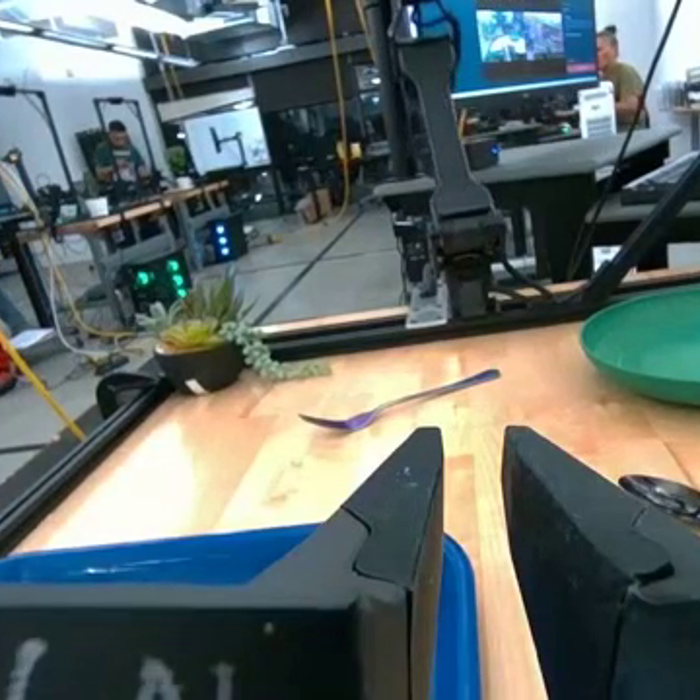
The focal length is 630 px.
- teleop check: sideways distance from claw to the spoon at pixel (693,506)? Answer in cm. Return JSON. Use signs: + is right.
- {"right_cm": 15}
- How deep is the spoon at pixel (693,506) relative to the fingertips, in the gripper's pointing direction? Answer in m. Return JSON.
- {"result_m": 0.22}
